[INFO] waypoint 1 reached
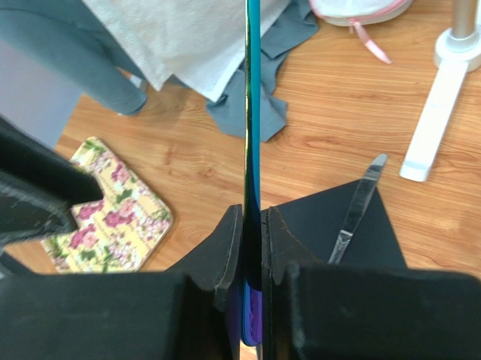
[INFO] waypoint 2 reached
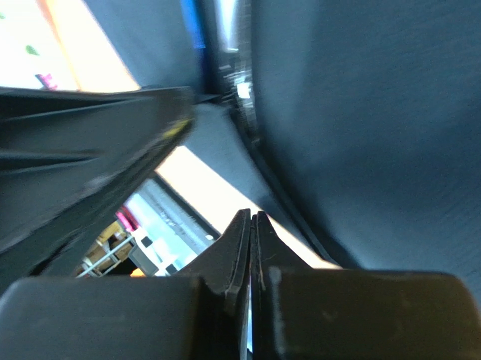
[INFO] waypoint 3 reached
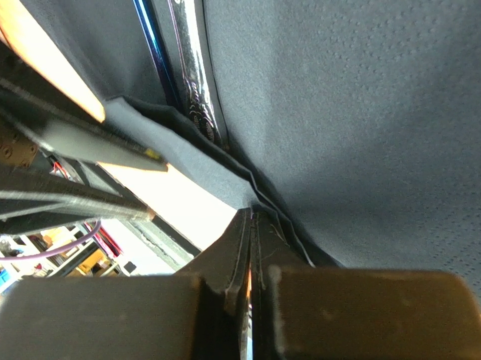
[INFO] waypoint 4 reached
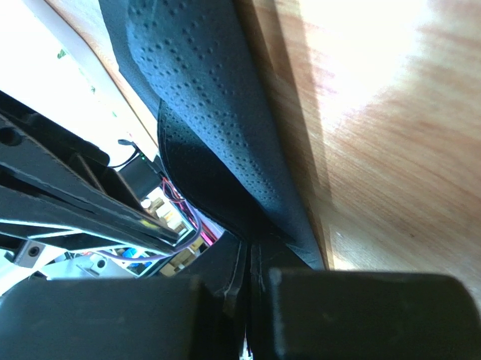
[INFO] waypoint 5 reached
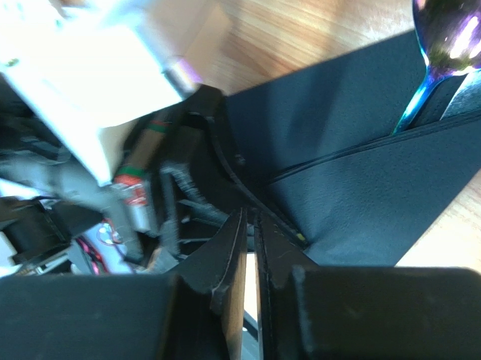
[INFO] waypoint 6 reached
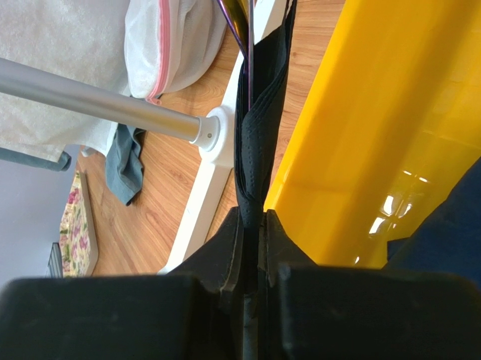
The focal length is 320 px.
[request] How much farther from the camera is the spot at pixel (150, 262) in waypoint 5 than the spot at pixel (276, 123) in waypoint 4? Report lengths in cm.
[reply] 10.0 cm
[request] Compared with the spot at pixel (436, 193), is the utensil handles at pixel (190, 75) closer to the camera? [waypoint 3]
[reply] Nope
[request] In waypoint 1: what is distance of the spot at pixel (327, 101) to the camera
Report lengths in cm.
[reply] Roughly 46.9 cm
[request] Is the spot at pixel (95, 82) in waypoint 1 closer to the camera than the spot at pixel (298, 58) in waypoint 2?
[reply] Nope
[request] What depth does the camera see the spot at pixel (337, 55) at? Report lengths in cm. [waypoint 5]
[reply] Roughly 13.7 cm
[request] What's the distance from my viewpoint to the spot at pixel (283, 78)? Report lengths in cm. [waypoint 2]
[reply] Roughly 10.2 cm
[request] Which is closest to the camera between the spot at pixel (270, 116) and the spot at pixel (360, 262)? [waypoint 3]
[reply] The spot at pixel (270, 116)
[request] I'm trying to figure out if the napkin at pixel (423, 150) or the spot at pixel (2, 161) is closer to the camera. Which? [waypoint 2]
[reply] The napkin at pixel (423, 150)
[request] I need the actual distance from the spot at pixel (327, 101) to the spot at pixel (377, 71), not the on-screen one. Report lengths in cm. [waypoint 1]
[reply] Roughly 8.0 cm
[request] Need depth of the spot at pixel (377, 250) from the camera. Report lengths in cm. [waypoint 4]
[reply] Roughly 9.1 cm
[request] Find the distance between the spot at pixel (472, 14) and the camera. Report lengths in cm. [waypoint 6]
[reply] Roughly 16.9 cm
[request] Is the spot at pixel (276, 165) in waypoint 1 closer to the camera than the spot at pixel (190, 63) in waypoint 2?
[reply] Nope
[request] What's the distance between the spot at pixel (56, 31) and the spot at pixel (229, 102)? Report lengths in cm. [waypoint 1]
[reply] Roughly 25.0 cm
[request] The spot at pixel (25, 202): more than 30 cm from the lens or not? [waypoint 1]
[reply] Nope
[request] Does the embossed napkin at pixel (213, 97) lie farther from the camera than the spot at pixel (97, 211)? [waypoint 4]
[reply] Nope
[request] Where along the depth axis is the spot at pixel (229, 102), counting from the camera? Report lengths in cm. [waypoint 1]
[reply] Roughly 51.2 cm
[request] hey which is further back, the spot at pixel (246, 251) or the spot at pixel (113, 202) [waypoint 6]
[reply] The spot at pixel (113, 202)
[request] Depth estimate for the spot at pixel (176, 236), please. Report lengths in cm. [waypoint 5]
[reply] Roughly 17.6 cm
